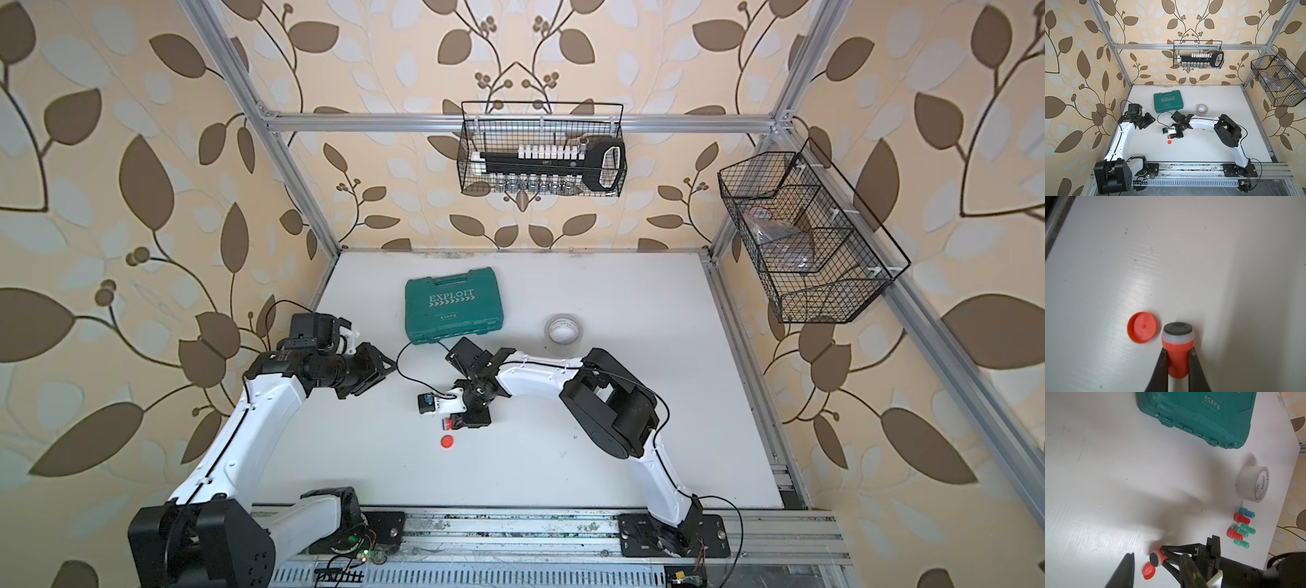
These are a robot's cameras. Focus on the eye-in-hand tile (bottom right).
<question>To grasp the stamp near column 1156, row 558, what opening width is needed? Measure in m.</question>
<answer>0.027 metres.</answer>
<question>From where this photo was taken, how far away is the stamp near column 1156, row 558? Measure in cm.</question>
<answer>25.2 centimetres.</answer>
